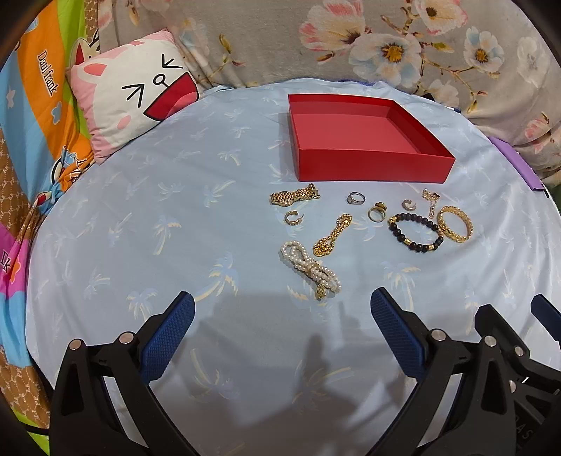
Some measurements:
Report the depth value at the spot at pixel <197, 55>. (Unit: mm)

The z-distance from the camera to the spot at pixel <197, 55> is 476 mm.

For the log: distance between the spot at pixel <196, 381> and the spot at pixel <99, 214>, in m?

Taking depth into account, the spot at pixel <196, 381> and the spot at pixel <99, 214> are 0.300 m apart.

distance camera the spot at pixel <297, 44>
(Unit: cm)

Along the camera's viewing axis, the spot at pixel <297, 44> is 43.5 cm out.

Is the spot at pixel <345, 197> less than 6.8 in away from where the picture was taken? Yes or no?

No.

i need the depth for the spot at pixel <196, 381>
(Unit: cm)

From the viewpoint of this photo, the spot at pixel <196, 381> is 13.2 cm away.

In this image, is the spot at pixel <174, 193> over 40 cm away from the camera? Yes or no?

No.

